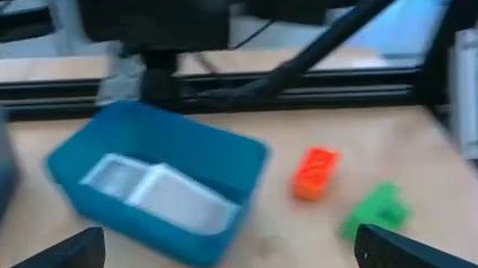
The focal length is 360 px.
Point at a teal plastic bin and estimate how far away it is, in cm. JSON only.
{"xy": [136, 131], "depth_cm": 41.3}
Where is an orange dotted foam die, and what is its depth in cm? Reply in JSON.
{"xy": [317, 169], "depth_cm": 38.5}
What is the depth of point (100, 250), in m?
0.103
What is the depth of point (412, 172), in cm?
40.6
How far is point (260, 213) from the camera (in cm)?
37.0
